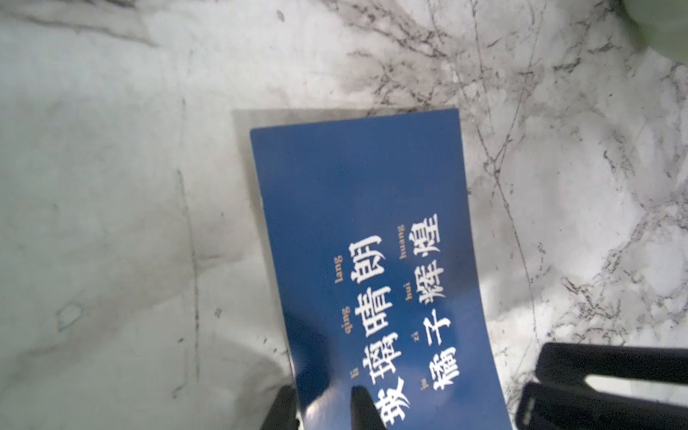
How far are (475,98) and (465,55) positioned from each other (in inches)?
0.62

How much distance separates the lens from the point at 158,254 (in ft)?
0.23

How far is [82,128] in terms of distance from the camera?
0.209ft

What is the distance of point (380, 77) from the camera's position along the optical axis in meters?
0.11

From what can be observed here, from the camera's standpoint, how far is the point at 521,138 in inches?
5.74

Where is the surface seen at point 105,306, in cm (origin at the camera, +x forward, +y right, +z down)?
(6.6, -5.5, 2.0)

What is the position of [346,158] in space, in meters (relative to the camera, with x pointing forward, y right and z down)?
(0.093, 0.000, -0.015)

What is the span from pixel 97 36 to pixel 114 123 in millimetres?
18

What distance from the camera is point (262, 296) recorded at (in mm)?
80

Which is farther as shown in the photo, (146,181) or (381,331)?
(381,331)

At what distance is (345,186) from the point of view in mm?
92

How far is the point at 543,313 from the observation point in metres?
0.16

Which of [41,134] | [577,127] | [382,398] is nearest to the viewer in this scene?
[41,134]

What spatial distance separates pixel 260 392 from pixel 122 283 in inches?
1.78

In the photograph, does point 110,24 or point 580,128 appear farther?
point 580,128

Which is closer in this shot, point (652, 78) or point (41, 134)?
point (41, 134)

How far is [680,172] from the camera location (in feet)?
0.79

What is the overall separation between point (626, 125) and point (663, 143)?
5.3cm

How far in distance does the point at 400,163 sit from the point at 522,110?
7.8cm

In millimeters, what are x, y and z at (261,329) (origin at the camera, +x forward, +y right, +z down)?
(80, -23, 29)

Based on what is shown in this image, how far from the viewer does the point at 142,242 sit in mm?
70

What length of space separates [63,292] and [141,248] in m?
0.02

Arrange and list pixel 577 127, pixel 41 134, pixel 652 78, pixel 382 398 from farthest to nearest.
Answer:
pixel 652 78
pixel 577 127
pixel 382 398
pixel 41 134
